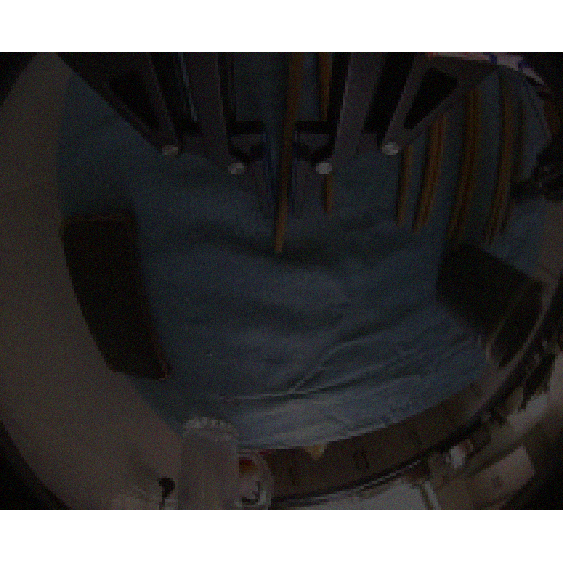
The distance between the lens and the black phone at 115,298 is 129 mm.
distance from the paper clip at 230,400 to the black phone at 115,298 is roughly 162 mm
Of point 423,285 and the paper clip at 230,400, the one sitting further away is the paper clip at 230,400.
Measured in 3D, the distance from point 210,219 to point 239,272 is 40 mm.
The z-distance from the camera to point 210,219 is 126 mm.
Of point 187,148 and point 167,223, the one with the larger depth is point 167,223.
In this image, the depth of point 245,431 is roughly 244 mm.
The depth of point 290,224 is 134 mm.
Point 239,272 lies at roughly 143 mm from the camera.
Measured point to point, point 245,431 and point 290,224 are 294 mm apart.
